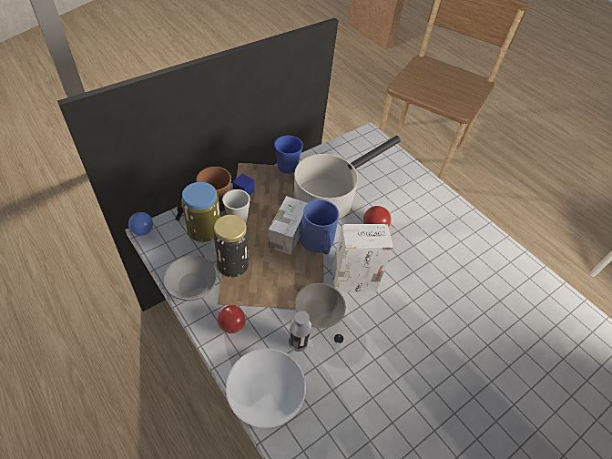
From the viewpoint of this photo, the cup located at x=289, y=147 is 1.34m away.
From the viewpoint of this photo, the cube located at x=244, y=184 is 1.24m away.
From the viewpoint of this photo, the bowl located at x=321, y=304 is 1.07m away.
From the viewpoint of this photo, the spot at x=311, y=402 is 0.93m away.
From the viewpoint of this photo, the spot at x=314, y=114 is 1.71m away.
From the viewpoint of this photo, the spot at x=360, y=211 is 1.27m away.
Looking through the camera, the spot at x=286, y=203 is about 1.17m away.
